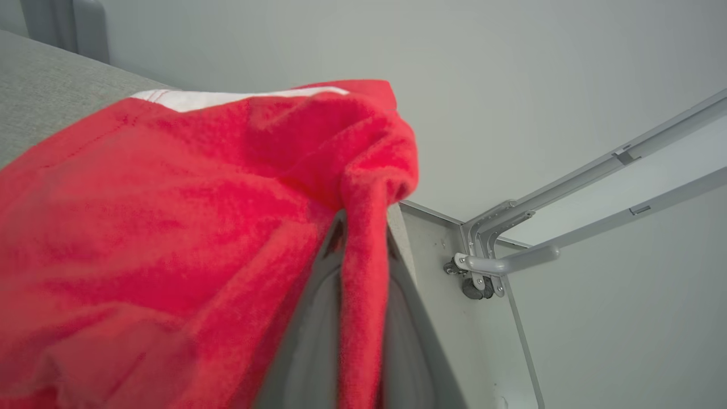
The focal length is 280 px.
**Camera-to-spot at pixel (455, 84) range?**
513 millimetres

**How far into the scene is the spot at pixel (203, 19), counting from the camera?**
398 millimetres

**distance camera the spot at pixel (659, 101)**
480 millimetres

**Is the spot at pixel (271, 35) located more distant from the camera compared to the spot at pixel (542, 69)? Write 1 for yes and 0 for no.**
0

**Looking at this photo, what's the depth of the spot at pixel (477, 132)?**
609 millimetres

**Distance of the spot at pixel (526, 146) from the lens?**
646 millimetres

